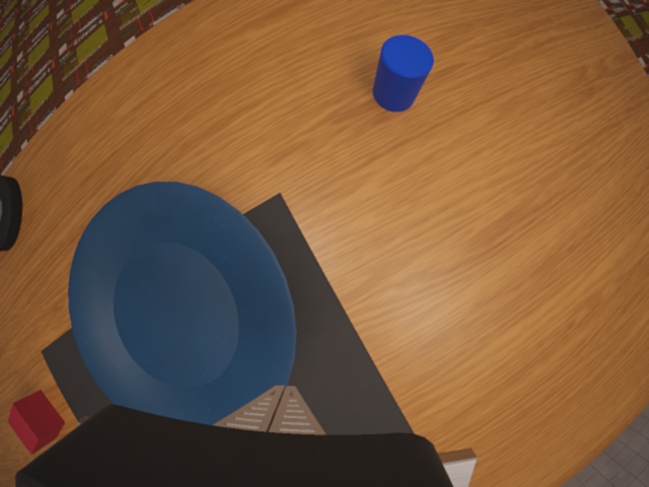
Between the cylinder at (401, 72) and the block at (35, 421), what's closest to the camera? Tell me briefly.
Closer: the cylinder
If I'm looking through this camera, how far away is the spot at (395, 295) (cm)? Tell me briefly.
Roughly 21.8 centimetres.
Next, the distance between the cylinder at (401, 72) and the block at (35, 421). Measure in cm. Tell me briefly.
~46.8 centimetres
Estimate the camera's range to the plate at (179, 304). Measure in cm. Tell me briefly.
Around 22.1 centimetres.
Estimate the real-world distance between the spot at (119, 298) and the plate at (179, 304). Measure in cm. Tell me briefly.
6.3 centimetres or so.
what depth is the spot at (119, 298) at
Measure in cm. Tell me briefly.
It's about 22.4 centimetres away.
